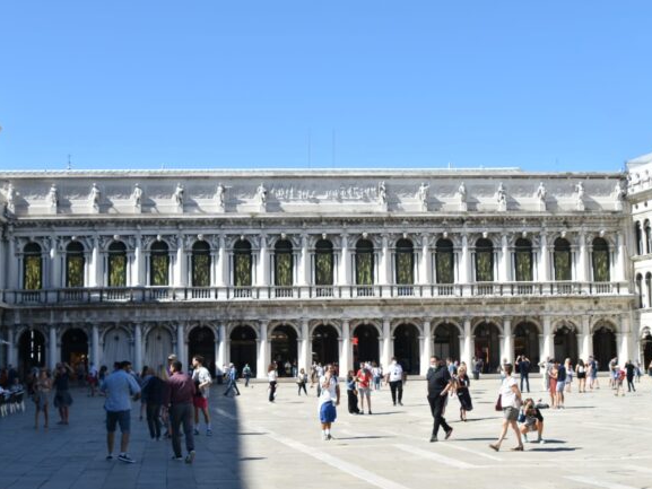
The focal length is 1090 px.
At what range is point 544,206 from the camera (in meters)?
67.3

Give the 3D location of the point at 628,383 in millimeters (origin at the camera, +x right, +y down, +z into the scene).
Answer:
(13223, 6069, 47448)

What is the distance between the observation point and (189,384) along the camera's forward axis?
2074 centimetres

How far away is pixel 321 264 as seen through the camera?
2596 inches

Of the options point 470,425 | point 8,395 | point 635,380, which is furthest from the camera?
point 635,380

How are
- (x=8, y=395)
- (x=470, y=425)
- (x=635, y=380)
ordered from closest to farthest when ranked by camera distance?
1. (x=470, y=425)
2. (x=8, y=395)
3. (x=635, y=380)

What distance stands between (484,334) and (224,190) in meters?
18.6

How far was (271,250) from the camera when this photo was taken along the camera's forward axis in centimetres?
6551

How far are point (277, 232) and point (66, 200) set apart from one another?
12.9 meters

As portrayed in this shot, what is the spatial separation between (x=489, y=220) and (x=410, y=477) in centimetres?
4959

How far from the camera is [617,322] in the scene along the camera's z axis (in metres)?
66.8

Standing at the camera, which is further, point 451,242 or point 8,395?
point 451,242

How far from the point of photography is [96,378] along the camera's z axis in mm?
56394

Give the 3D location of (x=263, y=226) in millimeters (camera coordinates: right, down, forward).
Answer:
(-3744, -1089, 65506)

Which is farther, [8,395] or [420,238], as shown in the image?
[420,238]

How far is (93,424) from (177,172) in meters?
35.7

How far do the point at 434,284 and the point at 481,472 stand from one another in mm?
47679

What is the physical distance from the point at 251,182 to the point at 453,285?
13.8m

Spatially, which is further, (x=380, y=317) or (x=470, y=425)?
(x=380, y=317)

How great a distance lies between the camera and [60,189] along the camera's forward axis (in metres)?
65.6

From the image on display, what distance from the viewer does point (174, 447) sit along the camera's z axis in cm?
2082

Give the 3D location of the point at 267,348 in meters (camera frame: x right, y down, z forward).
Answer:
(-3.51, 6.22, 65.01)

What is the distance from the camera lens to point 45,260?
64.7 meters
